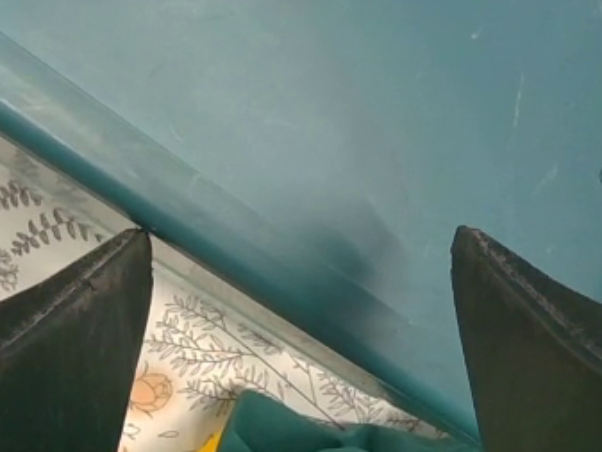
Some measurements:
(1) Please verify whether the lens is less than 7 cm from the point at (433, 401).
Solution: no
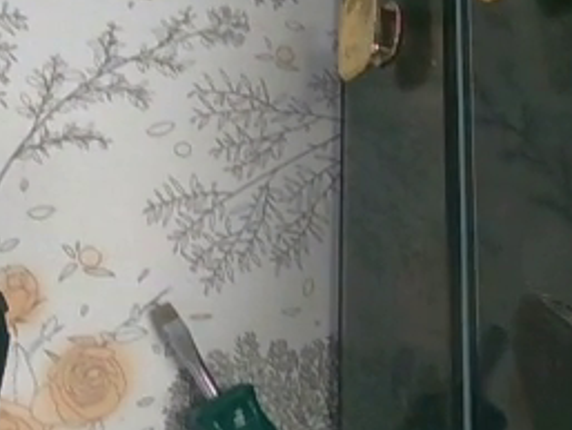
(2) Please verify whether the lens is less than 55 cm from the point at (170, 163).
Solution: yes
